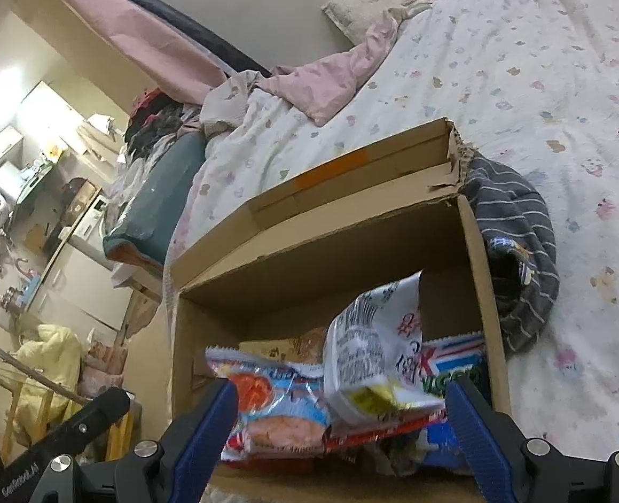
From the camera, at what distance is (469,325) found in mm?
239

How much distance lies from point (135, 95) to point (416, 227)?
1638mm

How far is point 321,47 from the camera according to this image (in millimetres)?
1349

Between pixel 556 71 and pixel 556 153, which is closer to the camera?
pixel 556 153

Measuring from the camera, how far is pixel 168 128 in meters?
0.884

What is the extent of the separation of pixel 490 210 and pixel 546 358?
0.133m

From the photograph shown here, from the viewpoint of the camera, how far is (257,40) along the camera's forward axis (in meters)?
1.357

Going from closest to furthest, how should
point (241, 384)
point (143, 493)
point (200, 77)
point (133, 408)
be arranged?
point (143, 493) < point (241, 384) < point (200, 77) < point (133, 408)

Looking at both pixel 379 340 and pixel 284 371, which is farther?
pixel 284 371

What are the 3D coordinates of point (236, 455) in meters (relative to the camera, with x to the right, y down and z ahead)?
(-0.065, 0.166, 0.231)

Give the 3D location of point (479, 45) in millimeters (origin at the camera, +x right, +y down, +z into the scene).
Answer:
(316, -425, 496)

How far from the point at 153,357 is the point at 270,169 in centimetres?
161.3

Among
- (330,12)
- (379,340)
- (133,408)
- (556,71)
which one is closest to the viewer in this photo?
(379,340)

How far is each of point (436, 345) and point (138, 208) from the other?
0.595 meters

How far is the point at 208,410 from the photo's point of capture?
0.091m

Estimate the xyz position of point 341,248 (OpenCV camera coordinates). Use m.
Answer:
(0.023, -0.002, 0.242)

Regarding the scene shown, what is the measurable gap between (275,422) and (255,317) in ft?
0.613

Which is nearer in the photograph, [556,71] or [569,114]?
[569,114]

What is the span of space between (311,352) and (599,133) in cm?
39.8

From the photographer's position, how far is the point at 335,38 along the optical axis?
1311mm

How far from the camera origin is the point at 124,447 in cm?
115.7

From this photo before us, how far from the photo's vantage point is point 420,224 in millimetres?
209

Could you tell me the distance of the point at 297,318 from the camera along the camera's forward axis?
0.350 metres
